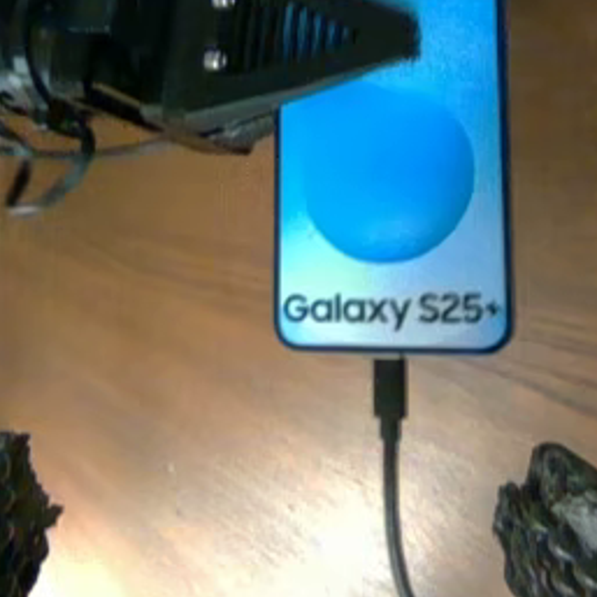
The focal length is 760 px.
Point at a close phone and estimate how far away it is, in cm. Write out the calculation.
Position in the image: (393, 147)
Edges: (286, 105), (505, 105)
Size in pixels = 505 - 286 = 219 px
True size ~ 7.0 cm
Distance = focal length * true size / size in pixels = 760 * 7.0 / 219 = 24.3 cm
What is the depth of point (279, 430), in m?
0.421
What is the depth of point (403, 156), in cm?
23.1
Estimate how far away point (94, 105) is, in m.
0.247
